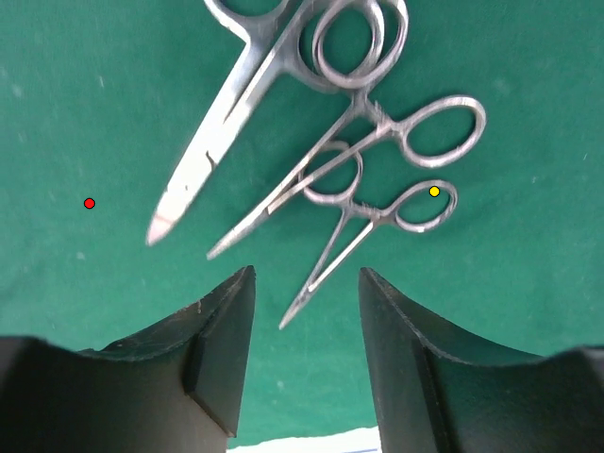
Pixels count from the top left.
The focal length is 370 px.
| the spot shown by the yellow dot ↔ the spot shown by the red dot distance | 0.142 m |
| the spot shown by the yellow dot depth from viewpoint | 0.147 m |
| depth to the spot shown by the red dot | 0.154 m |
